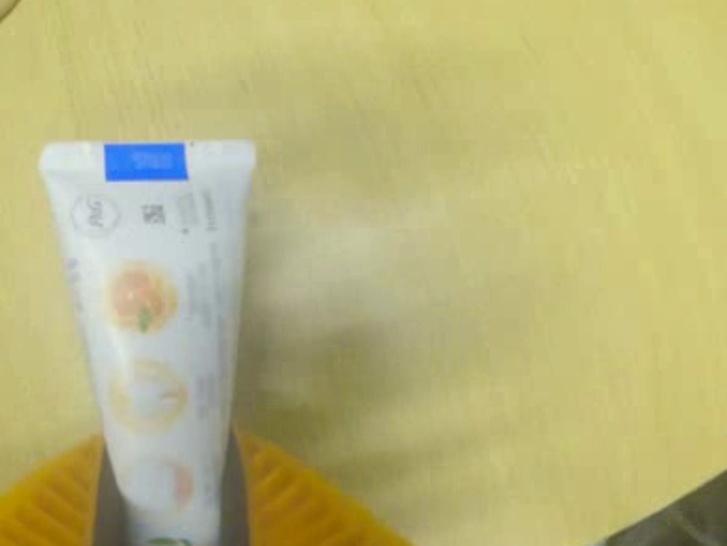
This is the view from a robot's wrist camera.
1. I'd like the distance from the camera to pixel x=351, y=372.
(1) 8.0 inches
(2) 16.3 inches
1
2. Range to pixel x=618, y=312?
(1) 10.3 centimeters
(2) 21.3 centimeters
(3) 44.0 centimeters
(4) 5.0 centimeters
2
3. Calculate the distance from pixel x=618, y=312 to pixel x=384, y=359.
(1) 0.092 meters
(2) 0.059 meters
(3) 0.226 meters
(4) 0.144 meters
1
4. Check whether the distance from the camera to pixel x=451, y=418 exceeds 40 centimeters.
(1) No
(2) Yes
1
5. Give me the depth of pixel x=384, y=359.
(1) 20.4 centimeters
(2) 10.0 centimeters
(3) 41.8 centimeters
1
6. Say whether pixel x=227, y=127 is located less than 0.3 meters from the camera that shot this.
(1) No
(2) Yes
2
